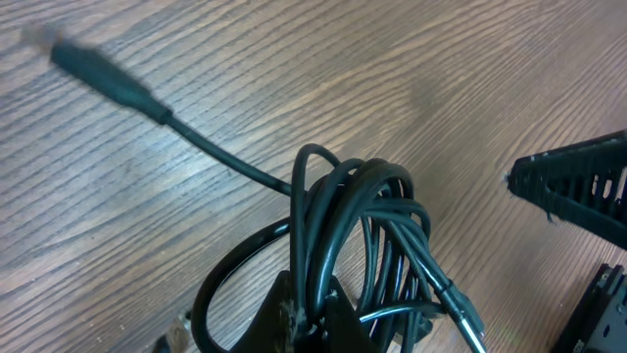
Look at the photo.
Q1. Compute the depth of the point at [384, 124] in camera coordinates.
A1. about 0.296 meters

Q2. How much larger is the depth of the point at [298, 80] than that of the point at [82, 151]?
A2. about 0.067 meters

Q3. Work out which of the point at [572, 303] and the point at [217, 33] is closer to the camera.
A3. the point at [217, 33]

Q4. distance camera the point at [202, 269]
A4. about 0.219 meters

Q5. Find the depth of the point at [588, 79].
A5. about 0.447 meters

